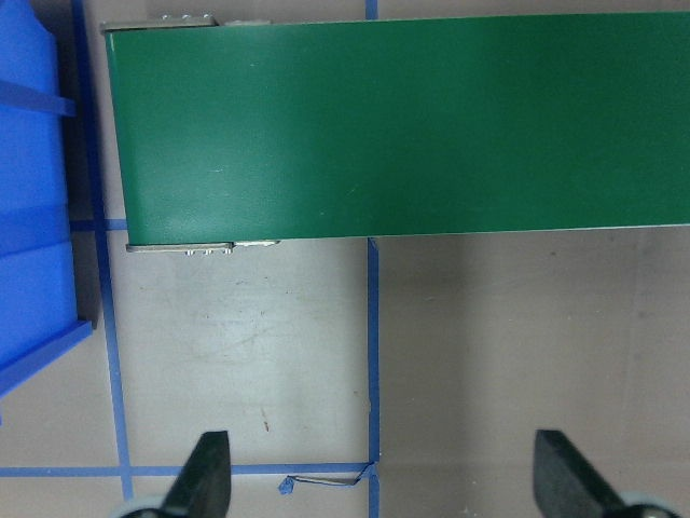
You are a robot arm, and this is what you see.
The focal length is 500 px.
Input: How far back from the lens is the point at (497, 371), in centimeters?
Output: 46.8 cm
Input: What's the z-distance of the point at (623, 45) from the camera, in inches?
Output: 13.8 in
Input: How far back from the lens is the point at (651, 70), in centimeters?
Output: 35.4 cm
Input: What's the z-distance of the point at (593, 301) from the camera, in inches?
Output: 17.9 in
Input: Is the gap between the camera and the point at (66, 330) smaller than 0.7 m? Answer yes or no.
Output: Yes
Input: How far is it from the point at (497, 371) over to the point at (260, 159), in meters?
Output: 0.290 m
